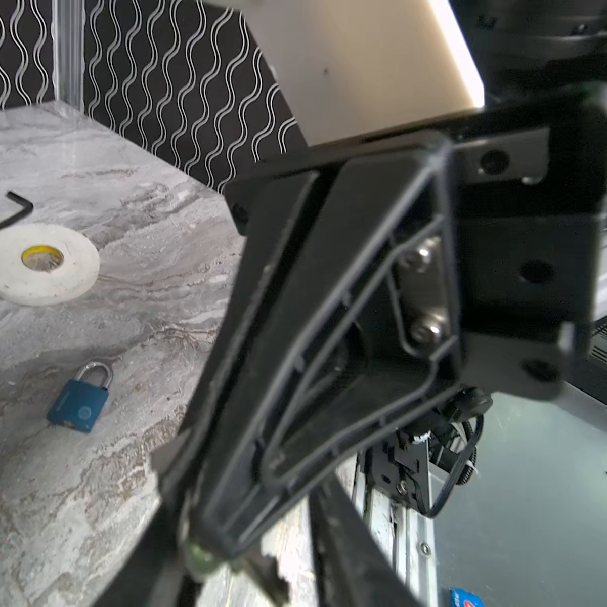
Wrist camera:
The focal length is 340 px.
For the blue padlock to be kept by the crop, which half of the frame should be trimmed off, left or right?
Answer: Right.
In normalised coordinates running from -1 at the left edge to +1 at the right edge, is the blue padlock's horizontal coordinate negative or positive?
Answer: Negative.
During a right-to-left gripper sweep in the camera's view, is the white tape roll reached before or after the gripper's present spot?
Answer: After.
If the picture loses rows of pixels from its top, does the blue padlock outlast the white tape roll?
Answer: Yes.
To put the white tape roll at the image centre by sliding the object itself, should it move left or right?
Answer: Right.
